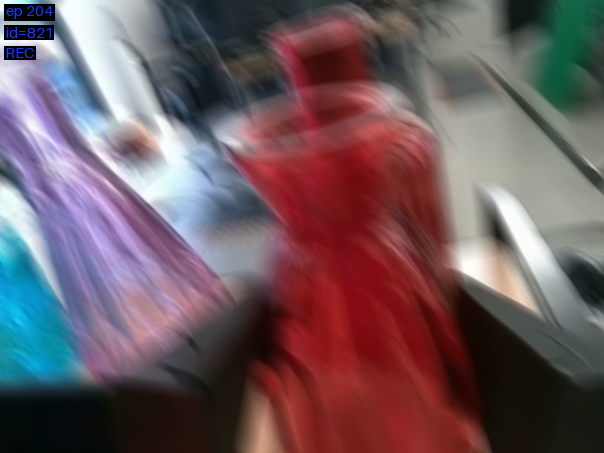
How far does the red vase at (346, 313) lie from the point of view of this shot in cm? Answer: roughly 8 centimetres
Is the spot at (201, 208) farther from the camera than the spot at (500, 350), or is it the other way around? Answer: the spot at (201, 208)
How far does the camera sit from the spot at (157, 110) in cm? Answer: roughly 365 centimetres
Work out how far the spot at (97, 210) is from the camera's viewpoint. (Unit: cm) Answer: roughly 15 centimetres
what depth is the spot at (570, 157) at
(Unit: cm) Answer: roughly 219 centimetres
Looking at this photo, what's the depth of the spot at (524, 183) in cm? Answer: roughly 212 centimetres
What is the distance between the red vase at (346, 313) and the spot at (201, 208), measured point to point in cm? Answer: roughly 288 centimetres
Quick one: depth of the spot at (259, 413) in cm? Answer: roughly 16 centimetres
